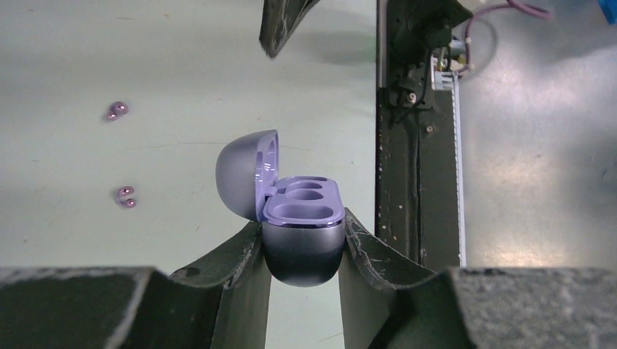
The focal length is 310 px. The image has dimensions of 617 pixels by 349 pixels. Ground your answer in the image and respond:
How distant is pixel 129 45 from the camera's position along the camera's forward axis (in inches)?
18.06

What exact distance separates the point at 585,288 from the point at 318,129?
1.439 feet

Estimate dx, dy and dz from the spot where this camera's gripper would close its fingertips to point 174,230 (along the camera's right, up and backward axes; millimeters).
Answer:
(-179, -55, -265)

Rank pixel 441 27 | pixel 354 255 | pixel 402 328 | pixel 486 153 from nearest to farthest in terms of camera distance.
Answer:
1. pixel 402 328
2. pixel 354 255
3. pixel 441 27
4. pixel 486 153

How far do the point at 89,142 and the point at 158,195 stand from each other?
0.398 ft

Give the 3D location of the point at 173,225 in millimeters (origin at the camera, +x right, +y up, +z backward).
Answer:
(-183, -67, -415)

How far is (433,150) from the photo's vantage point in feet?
1.54

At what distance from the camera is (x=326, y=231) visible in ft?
0.31

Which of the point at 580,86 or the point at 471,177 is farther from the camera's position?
the point at 580,86

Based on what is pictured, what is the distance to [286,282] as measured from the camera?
0.338 ft

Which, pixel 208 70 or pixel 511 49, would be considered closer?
pixel 208 70

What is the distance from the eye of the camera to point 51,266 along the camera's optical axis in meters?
0.39

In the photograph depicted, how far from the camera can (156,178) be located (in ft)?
1.40

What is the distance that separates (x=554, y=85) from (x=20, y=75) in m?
0.82

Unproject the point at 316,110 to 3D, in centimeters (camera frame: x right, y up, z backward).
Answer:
(0.8, 9.6, -46.9)

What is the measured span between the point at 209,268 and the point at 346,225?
0.06 m

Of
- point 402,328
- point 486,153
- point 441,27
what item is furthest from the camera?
point 486,153

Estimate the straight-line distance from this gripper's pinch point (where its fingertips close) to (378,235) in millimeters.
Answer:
314

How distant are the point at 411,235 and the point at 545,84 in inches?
13.88

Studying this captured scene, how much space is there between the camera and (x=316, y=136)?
0.46 meters

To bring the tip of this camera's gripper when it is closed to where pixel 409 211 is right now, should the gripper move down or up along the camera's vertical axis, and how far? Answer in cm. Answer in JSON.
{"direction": "down", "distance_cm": 3.4}

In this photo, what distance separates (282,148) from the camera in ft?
1.48

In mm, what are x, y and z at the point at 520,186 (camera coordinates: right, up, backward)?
(321, -18, -476)

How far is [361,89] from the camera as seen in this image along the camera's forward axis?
48.4cm

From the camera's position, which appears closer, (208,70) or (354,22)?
(208,70)

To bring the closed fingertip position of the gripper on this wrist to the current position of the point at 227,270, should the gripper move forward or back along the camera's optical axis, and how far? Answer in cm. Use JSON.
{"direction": "back", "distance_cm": 7.4}

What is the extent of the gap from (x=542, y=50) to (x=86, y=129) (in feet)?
2.40
